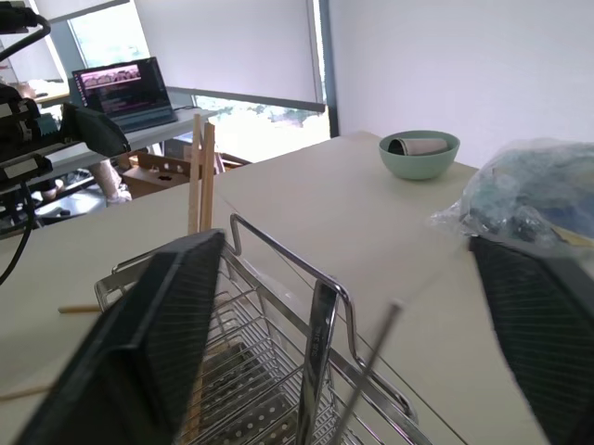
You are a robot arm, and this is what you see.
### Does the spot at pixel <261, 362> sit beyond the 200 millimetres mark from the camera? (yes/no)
Yes.

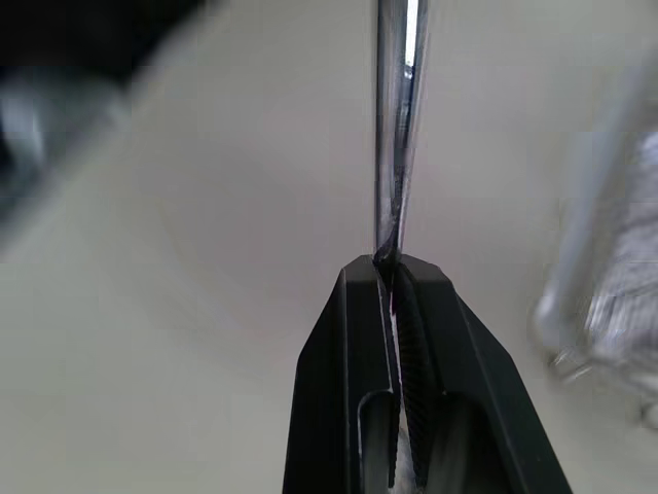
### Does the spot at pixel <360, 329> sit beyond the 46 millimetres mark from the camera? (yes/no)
Yes.

